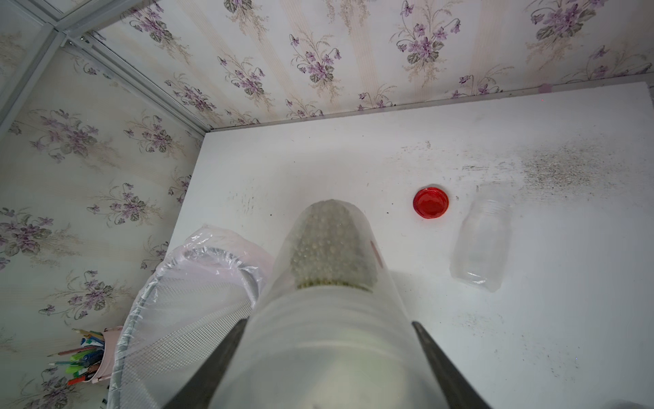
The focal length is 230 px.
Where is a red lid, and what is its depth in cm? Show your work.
Pixel: (430, 200)
Opposite edges: (430, 187), (430, 218)
Apparent size = 218 - 187 = 31 px
Actual size: about 6.0 cm
Distance = focal length * actual size / apparent size = 230 * 6.0 / 31 = 44.5 cm
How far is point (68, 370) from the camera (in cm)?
49.4
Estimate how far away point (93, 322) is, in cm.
60.5
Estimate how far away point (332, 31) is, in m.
0.483
